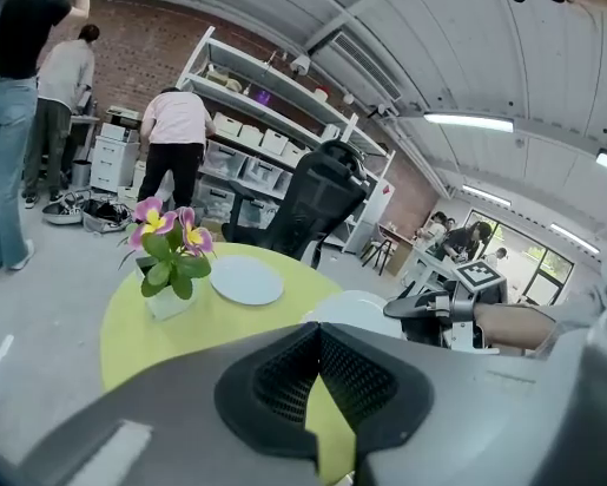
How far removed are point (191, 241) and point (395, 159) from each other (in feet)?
13.887

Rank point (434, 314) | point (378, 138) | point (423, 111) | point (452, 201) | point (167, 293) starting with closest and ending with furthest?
point (167, 293)
point (434, 314)
point (423, 111)
point (378, 138)
point (452, 201)

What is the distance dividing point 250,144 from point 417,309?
2056 mm

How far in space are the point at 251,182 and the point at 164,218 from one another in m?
1.961

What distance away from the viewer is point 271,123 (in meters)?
2.085

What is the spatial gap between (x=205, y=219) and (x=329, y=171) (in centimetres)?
135.7

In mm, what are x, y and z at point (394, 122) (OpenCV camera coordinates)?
(1542, -2104, 2487)

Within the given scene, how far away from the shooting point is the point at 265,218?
208.8 centimetres

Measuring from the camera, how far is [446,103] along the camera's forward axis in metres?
1.662

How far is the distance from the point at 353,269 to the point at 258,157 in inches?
79.70

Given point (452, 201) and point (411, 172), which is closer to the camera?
point (411, 172)

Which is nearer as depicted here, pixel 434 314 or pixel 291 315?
pixel 434 314

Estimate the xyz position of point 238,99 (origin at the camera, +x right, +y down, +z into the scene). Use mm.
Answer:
(-689, -1458, 1483)

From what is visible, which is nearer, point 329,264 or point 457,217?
point 329,264

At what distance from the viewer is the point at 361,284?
7.248 ft

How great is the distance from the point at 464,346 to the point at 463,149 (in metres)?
4.149

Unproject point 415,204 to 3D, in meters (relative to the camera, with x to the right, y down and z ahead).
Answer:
(3.073, -1.056, 4.303)

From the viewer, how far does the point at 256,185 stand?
6.491 ft

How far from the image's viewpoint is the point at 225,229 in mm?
1028

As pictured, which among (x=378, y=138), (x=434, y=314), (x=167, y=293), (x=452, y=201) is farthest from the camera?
(x=452, y=201)

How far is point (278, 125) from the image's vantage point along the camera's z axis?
205.0 centimetres

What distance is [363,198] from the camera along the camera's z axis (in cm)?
93.8

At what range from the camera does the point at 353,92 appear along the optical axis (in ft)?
7.483
